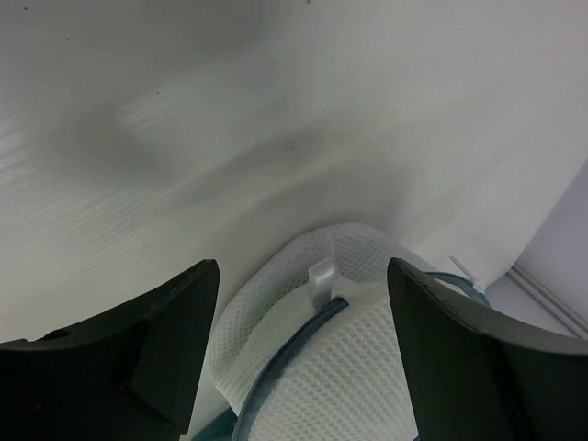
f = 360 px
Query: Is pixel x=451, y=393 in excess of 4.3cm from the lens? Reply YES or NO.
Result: YES.
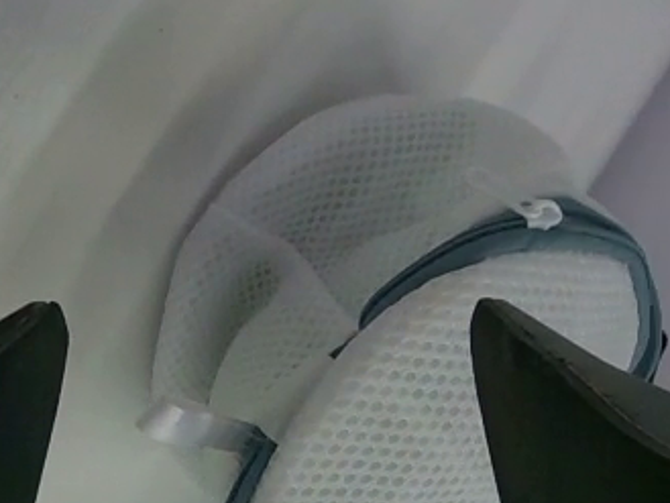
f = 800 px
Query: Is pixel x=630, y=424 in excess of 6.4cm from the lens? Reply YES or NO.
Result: YES.
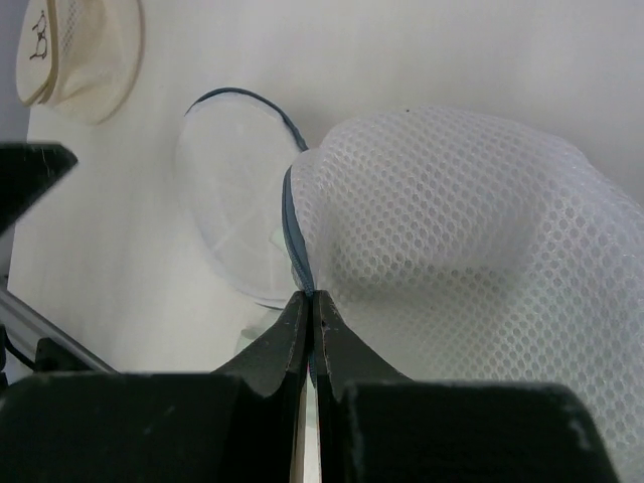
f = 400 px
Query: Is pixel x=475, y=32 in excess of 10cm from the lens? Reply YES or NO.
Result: YES.
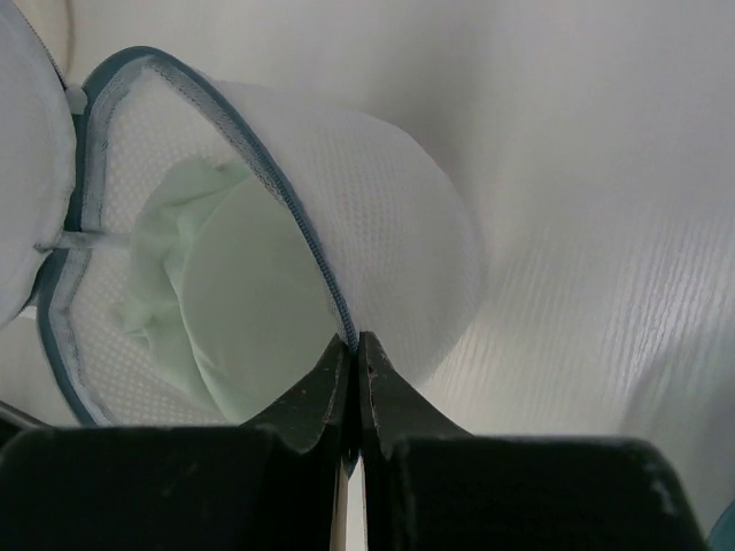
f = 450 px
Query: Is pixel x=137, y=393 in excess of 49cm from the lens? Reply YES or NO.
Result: NO.
